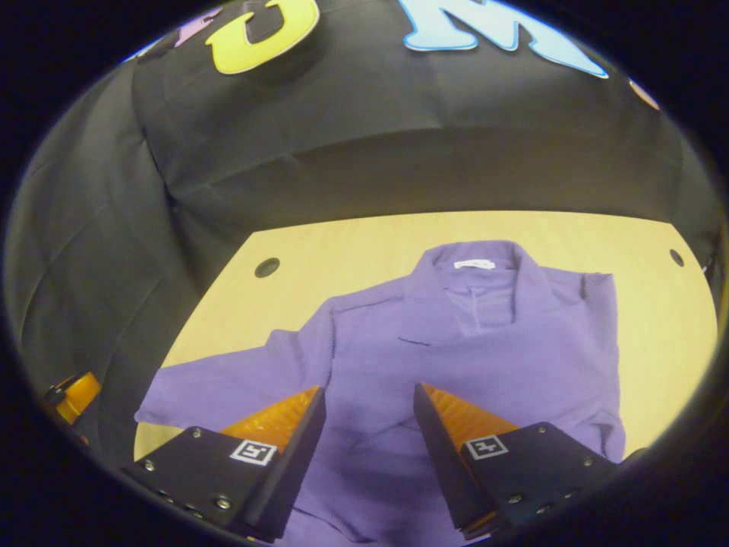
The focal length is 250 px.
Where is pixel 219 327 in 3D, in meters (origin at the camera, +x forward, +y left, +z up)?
(0.335, 0.234, -0.097)

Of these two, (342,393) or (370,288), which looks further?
(370,288)

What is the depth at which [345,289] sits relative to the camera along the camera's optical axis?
1.115 feet

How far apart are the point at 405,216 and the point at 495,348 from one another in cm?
33.8

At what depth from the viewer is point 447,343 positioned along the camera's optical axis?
8.87 inches

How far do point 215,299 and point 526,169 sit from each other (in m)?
0.628

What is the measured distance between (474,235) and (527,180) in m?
0.165

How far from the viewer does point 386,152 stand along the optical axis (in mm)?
364

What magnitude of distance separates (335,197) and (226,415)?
0.459m

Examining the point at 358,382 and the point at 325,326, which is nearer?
the point at 358,382

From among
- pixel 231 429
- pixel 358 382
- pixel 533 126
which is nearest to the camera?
pixel 231 429

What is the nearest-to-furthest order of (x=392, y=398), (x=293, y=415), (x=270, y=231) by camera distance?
(x=293, y=415)
(x=392, y=398)
(x=270, y=231)

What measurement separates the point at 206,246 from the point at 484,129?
0.690m

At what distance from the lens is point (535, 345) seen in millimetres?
189

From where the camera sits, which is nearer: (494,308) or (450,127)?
(494,308)

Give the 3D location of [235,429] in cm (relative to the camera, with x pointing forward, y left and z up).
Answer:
(7.7, 6.0, -8.1)

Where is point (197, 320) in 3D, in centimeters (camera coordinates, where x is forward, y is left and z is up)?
(36.2, 30.6, -9.5)

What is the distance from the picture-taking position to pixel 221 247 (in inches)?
22.41

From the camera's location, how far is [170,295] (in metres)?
0.618

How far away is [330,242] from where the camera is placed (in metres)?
0.448

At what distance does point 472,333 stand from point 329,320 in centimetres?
16.3

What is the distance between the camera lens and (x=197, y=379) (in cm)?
24.9

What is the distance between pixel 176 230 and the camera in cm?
49.3
